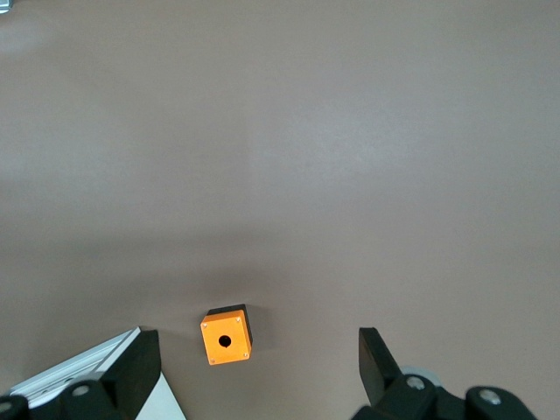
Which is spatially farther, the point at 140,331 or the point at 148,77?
the point at 140,331

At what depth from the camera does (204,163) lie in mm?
616

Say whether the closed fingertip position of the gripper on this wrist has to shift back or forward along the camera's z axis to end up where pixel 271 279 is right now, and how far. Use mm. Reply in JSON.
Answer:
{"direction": "forward", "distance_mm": 470}

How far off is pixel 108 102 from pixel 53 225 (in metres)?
0.253

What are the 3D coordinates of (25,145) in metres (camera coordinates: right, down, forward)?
(-0.476, -0.122, 0.622)

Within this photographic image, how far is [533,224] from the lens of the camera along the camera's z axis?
0.608 m

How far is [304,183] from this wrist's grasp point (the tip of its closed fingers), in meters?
0.466

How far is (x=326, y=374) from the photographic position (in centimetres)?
64.9

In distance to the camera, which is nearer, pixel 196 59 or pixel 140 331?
pixel 196 59

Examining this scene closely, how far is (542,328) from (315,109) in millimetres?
585

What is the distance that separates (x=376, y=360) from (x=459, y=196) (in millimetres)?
571

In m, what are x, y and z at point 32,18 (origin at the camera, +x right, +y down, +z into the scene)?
(-0.444, -0.343, 0.600)

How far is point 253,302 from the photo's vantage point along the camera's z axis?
0.639m

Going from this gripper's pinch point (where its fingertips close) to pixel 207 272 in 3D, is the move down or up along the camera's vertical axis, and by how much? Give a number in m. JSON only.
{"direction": "down", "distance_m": 0.055}

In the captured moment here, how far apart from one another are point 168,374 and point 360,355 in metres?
0.621

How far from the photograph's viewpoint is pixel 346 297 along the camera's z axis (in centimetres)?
63.3

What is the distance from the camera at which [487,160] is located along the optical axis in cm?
59.9

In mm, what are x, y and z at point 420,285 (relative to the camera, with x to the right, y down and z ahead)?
(257, 138, 626)

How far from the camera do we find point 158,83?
1.982 feet

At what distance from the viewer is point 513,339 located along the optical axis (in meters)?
0.631

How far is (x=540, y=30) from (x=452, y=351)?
590mm

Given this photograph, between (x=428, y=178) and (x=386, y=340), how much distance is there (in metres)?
0.314

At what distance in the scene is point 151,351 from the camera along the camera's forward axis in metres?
0.143

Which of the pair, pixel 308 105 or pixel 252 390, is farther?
pixel 252 390

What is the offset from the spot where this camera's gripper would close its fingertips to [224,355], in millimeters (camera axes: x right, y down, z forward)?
(-89, 191, 422)
